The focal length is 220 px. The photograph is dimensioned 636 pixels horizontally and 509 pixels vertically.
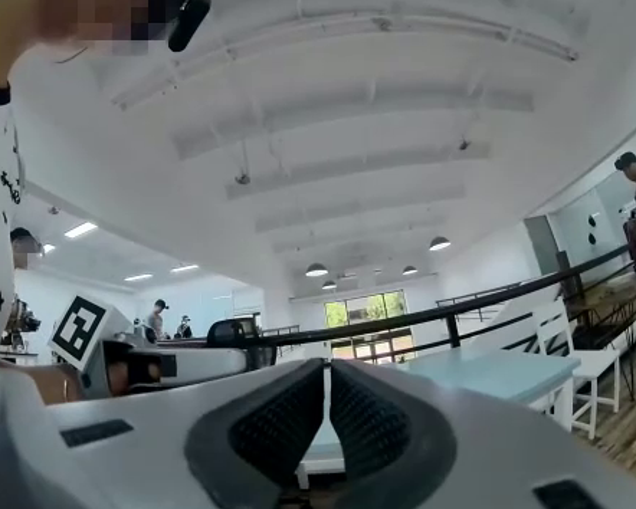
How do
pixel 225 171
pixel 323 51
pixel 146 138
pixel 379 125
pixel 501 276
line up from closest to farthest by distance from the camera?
pixel 323 51, pixel 146 138, pixel 379 125, pixel 225 171, pixel 501 276

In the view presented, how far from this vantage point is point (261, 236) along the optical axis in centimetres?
608.2

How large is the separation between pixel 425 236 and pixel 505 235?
285.9cm

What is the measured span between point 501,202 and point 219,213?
20.405 feet

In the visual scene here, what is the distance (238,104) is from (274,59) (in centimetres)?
75.1

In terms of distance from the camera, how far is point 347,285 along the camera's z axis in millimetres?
7312

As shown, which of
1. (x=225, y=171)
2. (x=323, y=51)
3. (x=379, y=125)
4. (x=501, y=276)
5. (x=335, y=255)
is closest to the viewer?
(x=323, y=51)

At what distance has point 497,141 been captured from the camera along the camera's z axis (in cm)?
337.1

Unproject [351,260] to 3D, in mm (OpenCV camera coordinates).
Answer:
(1169, 230, 7452)

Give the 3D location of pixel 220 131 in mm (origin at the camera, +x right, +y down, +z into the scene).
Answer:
(-1403, -1747, 2725)

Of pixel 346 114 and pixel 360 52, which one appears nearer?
pixel 360 52

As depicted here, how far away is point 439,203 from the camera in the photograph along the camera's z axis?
5.29m

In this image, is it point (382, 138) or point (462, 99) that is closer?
point (462, 99)

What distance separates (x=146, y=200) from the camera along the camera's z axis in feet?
7.68

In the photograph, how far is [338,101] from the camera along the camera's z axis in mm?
2568

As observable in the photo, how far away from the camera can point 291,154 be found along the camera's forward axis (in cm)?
355.9

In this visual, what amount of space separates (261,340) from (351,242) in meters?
5.86

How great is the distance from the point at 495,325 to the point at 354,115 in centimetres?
290.0

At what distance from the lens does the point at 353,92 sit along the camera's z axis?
244.6 centimetres

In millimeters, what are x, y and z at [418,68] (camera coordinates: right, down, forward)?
(1246, -2366, 2074)

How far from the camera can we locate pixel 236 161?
340.8 centimetres

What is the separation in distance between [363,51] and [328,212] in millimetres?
3768

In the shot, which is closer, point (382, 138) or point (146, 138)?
point (146, 138)
